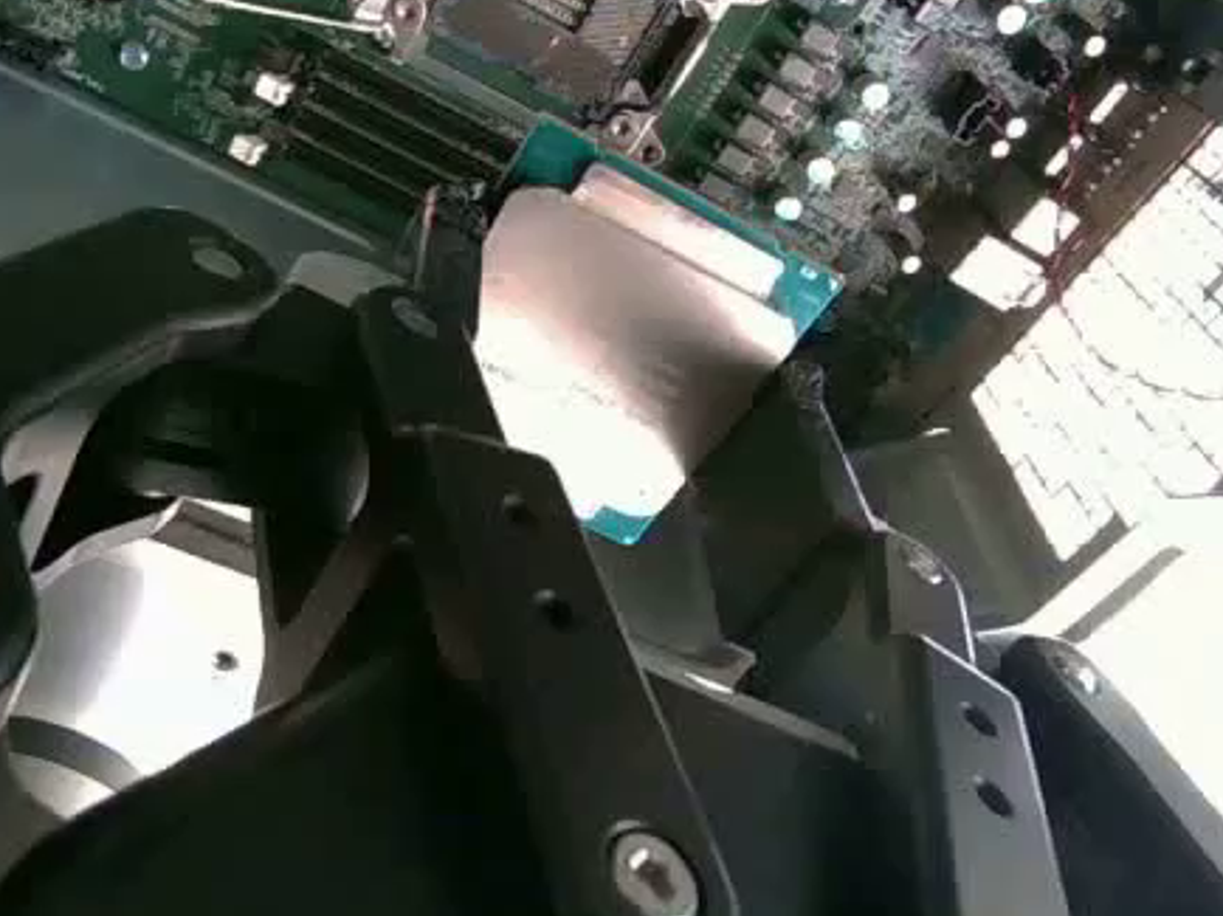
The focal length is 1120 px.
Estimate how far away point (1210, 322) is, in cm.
26.8
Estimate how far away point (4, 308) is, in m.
0.087
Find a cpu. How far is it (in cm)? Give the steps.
Pixel: (641, 325)
Edges: (492, 224), (734, 422)
Size in the image = sqrt((734 - 492)^2 + (422 - 224)^2) = 313 px
Physical size ≈ 4.4 cm
Depth = focal length * physical size / size in the image = 1120 * 4.4 / 313 = 15.7 cm
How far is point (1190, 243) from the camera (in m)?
0.285
